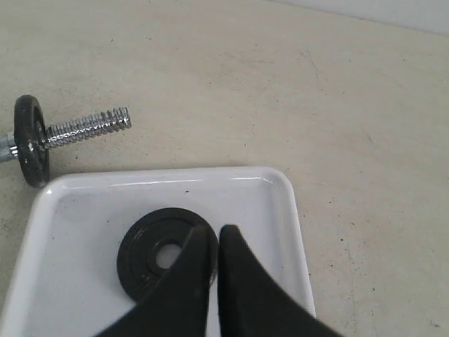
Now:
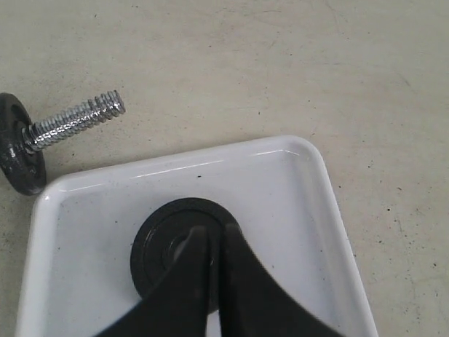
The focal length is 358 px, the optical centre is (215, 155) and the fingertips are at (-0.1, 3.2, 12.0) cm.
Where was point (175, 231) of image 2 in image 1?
[160, 234]
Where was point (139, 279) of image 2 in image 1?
[124, 275]
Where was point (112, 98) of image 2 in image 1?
[122, 113]
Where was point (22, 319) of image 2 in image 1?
[12, 296]
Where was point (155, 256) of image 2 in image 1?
[140, 255]
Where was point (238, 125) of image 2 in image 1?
[226, 152]
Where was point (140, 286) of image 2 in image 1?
[125, 281]
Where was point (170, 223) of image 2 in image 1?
[157, 227]
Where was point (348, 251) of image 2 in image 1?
[304, 270]
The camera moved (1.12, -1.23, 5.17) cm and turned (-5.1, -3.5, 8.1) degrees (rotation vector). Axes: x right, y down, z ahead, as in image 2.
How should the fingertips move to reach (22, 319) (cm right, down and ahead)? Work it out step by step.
Match in image 1: (12, 296)
Lens distortion: small
With the camera's turn undone = (12, 296) rotated by (5.1, 3.5, -8.1) degrees = (64, 281)
Parallax in x = 64 - 22 = 42 px
Pixels from centre = 64 - 215 = -151 px
Depth = (focal length × move right - pixels from centre × move ahead) / parallax = (358 × 1.12 - (-151) × 5.17) / 42 = (400.96 - (-780.67)) / 42 = 1181.63 / 42 = 28.1 cm
Right of the camera ≈ -15.0 cm
Down from the camera ≈ 12.7 cm
From the fingertips = (right, down, depth) - fingertips = (-15.0, 12.7, 28.1) - (-0.1, 3.2, 12.0) = (-14.9, 9.5, 16.1) cm
Between the fingers? no
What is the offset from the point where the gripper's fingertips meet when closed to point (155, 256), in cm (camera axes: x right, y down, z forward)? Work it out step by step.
Match in image 1: (140, 255)
Lens distortion: small
With the camera's turn undone = (140, 255) rotated by (5.1, 3.5, -8.1) degrees = (176, 228)
Parallax in y = 228 - 256 = -28 px
Pixels from centre = 228 - 155 = 73 px
Depth = (focal length × move down - pixels from centre × move ahead) / parallax = (358 × (-1.23) - 73 × 5.17) / (-28) = (-440.34 - 377.41) / (-28) = -817.75 / (-28) = 29.2 cm
Right of the camera = (x - centre x) × depth / focal length = (155 - 215) × 29.2 / 358 = -4.9 cm
Down from the camera = (y - centre y) × depth / focal length = (256 - 155) × 29.2 / 358 = 8.2 cm
From the fingertips = (right, down, depth) - fingertips = (-4.9, 8.2, 29.2) - (-0.1, 3.2, 12.0) = (-4.8, 5.0, 17.2) cm
Between the fingers? no
